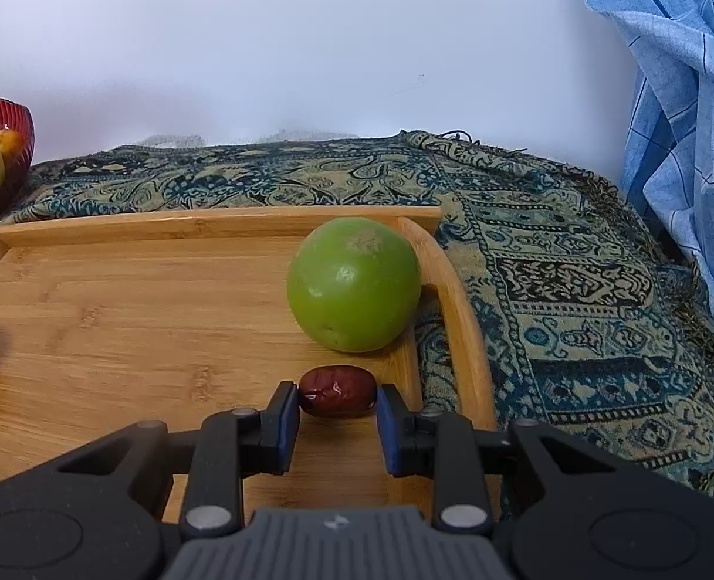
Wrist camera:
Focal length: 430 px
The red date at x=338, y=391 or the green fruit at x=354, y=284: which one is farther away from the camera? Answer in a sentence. As for the red date at x=338, y=391 and the green fruit at x=354, y=284, the farther away is the green fruit.
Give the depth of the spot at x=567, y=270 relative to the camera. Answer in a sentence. The spot at x=567, y=270 appears at a camera distance of 27.2 centimeters.
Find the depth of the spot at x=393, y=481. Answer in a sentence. The spot at x=393, y=481 appears at a camera distance of 14.8 centimeters.
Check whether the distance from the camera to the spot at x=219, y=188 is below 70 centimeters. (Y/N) Y
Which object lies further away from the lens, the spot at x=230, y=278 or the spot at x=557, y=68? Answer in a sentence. From the camera's viewpoint, the farther of the spot at x=230, y=278 and the spot at x=557, y=68 is the spot at x=557, y=68.
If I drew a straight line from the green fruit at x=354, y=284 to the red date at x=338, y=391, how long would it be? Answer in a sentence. Between the green fruit at x=354, y=284 and the red date at x=338, y=391, the distance is 4.7 centimeters.
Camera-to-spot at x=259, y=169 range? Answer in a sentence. The spot at x=259, y=169 appears at a camera distance of 39.5 centimeters.
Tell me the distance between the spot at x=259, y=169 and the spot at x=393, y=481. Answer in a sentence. distance from the spot at x=259, y=169 to the spot at x=393, y=481 is roughly 32.5 centimeters
